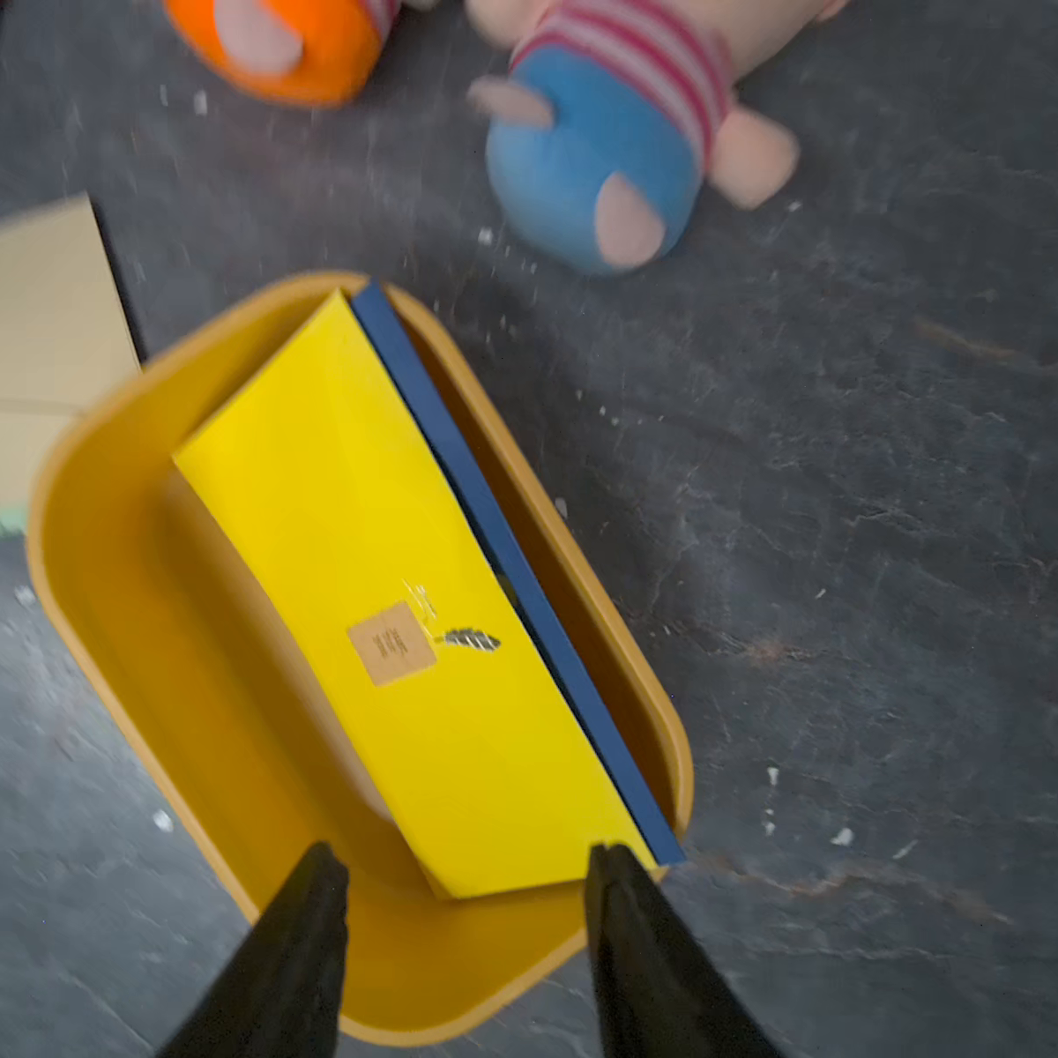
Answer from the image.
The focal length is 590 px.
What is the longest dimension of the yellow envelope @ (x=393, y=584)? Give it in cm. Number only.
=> 21.1
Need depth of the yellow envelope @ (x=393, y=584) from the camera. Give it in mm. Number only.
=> 220
